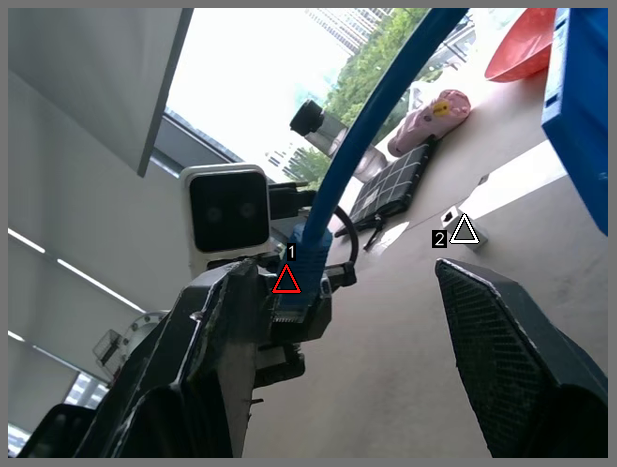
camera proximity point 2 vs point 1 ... Point 1.
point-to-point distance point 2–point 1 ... 0.231m.
